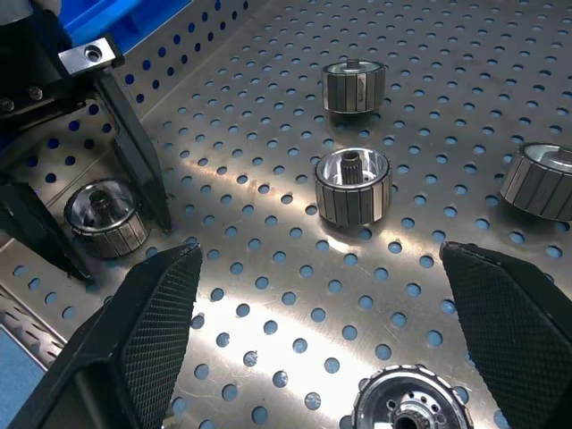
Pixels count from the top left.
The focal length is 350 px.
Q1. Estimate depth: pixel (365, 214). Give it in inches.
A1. It's roughly 6.5 inches from the lens.

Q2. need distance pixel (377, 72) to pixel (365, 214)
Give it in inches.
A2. Best guess: 3.5 inches.

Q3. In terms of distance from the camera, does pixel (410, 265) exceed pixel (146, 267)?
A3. yes

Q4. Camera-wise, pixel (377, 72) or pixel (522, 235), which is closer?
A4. Pixel (522, 235) is in front.

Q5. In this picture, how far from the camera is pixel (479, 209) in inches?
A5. About 7.0 inches from the camera.

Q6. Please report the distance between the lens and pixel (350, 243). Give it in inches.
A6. It's 7.0 inches away.

